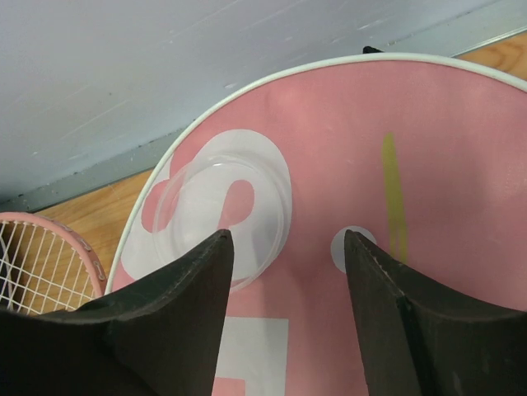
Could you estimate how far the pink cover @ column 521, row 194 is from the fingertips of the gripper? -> About 9.0 cm.
